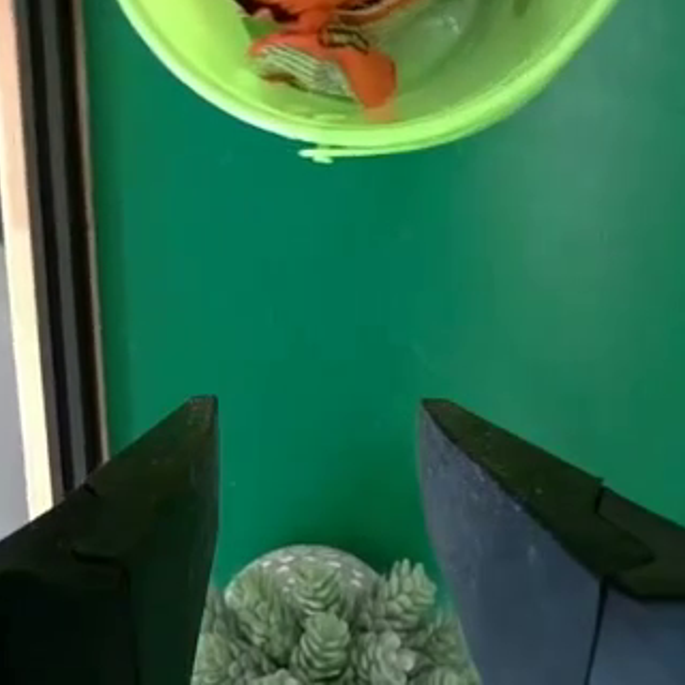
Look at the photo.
- gripper-frame vertical shift to the lime green basket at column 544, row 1 (centimetres; use signs: + is down): -7
- the lime green basket sideways correction (centimetres; use signs: + is right): 8
- axial distance tip to the lime green basket (centimetres): 15
